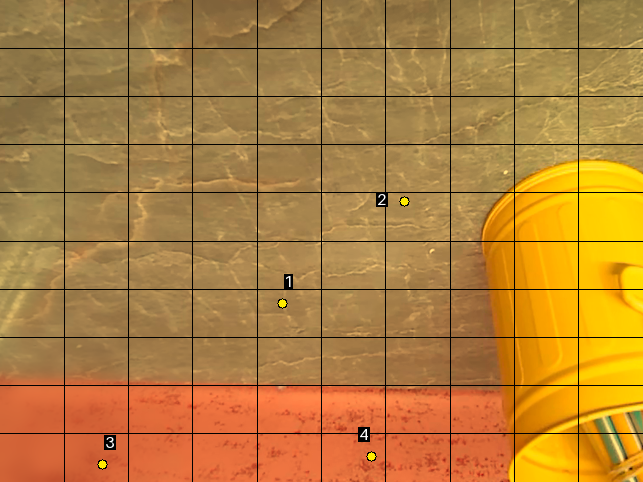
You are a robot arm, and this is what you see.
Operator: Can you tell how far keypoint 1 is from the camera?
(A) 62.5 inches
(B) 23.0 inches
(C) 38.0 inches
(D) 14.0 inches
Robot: (D) 14.0 inches
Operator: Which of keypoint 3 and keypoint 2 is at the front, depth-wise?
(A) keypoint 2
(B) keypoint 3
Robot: (A) keypoint 2
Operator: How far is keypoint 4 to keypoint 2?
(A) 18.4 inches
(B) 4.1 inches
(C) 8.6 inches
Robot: (C) 8.6 inches
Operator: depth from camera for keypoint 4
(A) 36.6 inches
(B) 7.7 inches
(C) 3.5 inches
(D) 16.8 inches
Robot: (D) 16.8 inches
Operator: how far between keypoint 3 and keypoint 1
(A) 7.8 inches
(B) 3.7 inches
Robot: (A) 7.8 inches
